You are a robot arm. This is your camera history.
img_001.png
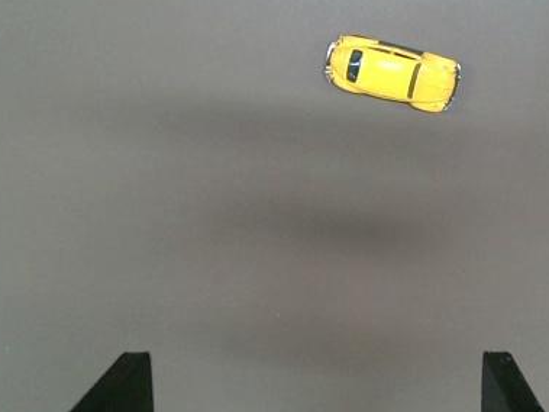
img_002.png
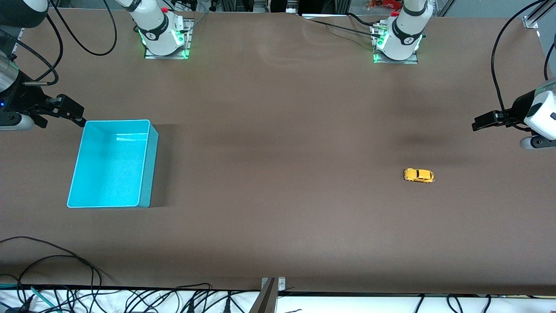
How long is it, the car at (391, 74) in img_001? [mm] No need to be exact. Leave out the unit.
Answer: 111
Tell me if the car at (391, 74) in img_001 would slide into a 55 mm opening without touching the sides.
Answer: yes
